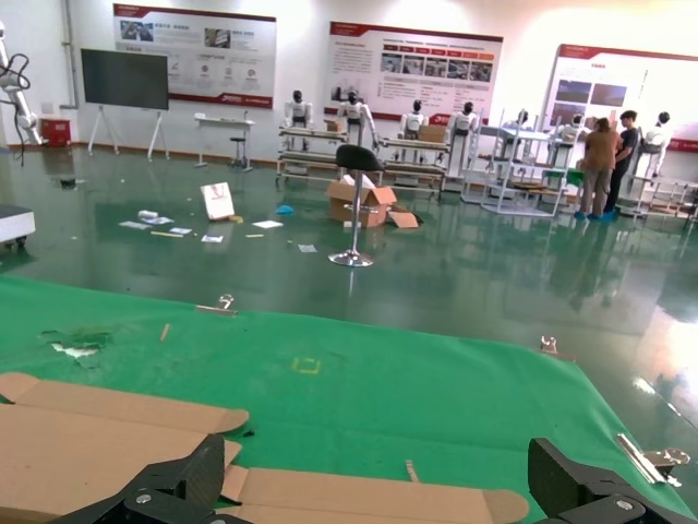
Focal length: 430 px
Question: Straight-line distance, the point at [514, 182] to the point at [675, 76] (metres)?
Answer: 2.45 m.

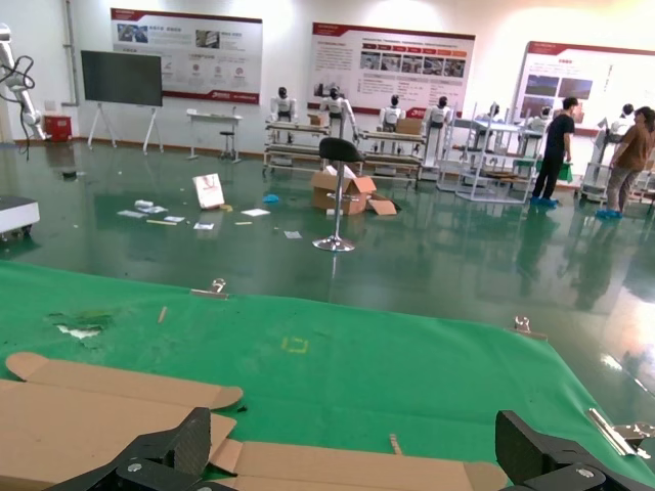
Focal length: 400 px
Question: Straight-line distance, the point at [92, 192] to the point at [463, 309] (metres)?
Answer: 3.66 m.

